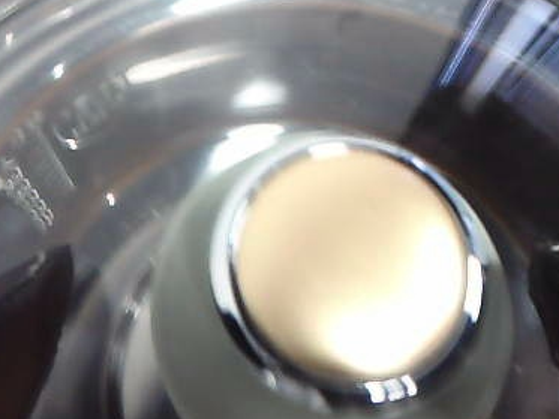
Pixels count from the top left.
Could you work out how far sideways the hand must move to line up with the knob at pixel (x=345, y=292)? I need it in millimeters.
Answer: 7 millimeters right or so.
